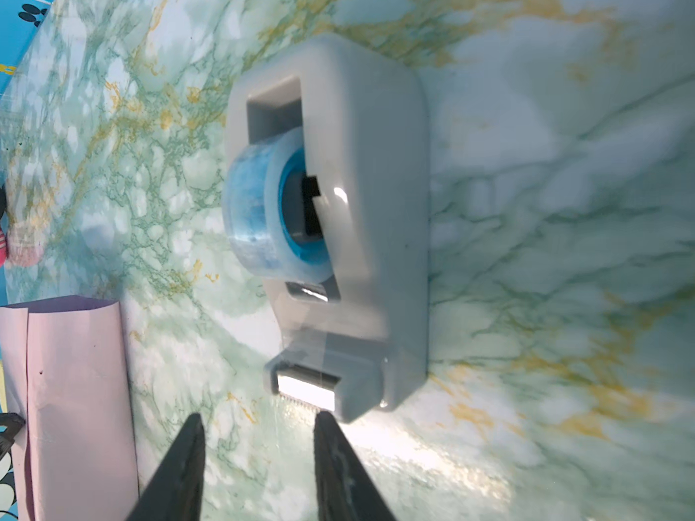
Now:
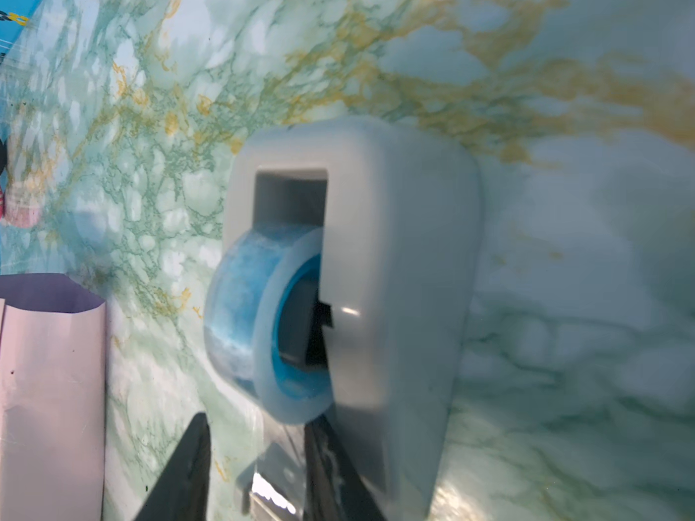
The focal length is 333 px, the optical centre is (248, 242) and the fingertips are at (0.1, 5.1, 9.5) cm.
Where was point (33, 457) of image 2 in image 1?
[69, 452]
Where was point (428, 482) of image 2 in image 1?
[423, 346]
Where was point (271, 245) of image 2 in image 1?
[264, 149]
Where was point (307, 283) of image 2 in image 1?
[295, 175]
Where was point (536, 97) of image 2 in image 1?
[450, 13]
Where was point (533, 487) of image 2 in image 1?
[500, 314]
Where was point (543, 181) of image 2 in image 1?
[465, 73]
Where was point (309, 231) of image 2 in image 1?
[291, 129]
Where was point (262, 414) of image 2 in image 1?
[282, 314]
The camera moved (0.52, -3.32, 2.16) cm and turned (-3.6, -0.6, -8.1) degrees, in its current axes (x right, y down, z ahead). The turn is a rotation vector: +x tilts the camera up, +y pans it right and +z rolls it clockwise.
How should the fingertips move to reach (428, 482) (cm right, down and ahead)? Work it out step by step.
Match in image 1: (423, 346)
Lens distortion: small
Corrected for the turn = (423, 346) rotated by (3.6, 0.6, 8.1) degrees = (409, 347)
Disparity in y = 347 - 482 = -135 px
Pixels from centre = 347 - 242 = 105 px
Depth = (focal length × move down - pixels from centre × move ahead) / disparity = (333 × (-3.32) - 105 × 2.16) / (-135) = (-1105.56 - 226.8) / (-135) = -1332.36 / (-135) = 9.9 cm
Right of the camera ≈ 5.3 cm
Down from the camera ≈ 6.7 cm
Offset = (right, down, depth) - fingertips = (5.3, 6.7, 9.9) - (0.1, 5.1, 9.5) = (5.2, 1.6, 0.4) cm
Would the fingertips close on that exact spot? no
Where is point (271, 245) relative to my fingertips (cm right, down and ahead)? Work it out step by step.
Match in image 1: (264, 149)
Lens distortion: small
Corrected for the turn = (264, 149) rotated by (3.6, 0.6, 8.1) degrees = (283, 130)
Disparity in y = 130 - 245 = -115 px
Pixels from centre = 130 - 242 = -112 px
Depth = (focal length × move down - pixels from centre × move ahead) / disparity = (333 × (-3.32) - (-112) × 2.16) / (-115) = (-1105.56 - (-241.92)) / (-115) = -863.64 / (-115) = 7.5 cm
Right of the camera = (x - centre x) × depth / focal length = (271 - 248) × 7.5 / 333 = 0.5 cm
Down from the camera = (y - centre y) × depth / focal length = (245 - 242) × 7.5 / 333 = 0.1 cm
Offset = (right, down, depth) - fingertips = (0.5, 0.1, 7.5) - (0.1, 5.1, 9.5) = (0.4, -5.0, -2.0) cm
Would the fingertips close on that exact spot? no
